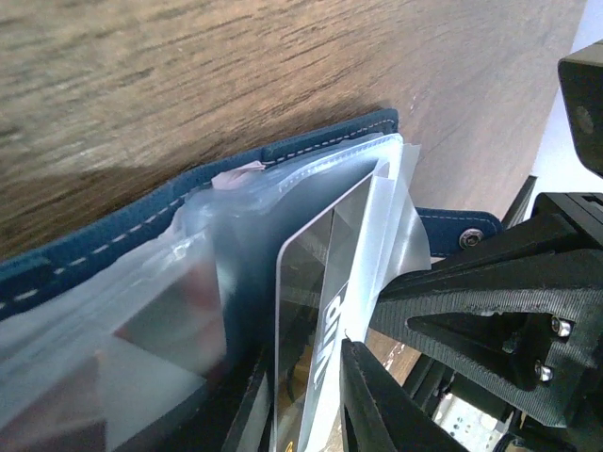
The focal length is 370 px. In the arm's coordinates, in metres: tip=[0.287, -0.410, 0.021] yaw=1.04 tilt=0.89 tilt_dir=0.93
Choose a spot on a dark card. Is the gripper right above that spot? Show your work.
Dark card: at (306, 282)
Spot straight below the gripper: (300, 359)
Error right in the image ≈ 0.003 m
Error up in the image ≈ 0.023 m
Image right, in the arm's axes = (cos(yaw), sin(yaw)) = (cos(1.04), sin(1.04)) = (0.506, 0.862)
Image up, in the arm's axes = (-sin(yaw), cos(yaw)) = (-0.862, 0.506)
Move = error right × image right + error up × image up = 0.003 × (0.506, 0.862) + 0.023 × (-0.862, 0.506) = (-0.018, 0.014) m
Goal = tip + move = (0.287, -0.410) + (-0.018, 0.014) = (0.269, -0.396) m
Length of the move = √((-0.018)² + 0.014²) = 0.023 m
Lined up (within 0.02 m)? 0.023 ≥ 0.02, so no
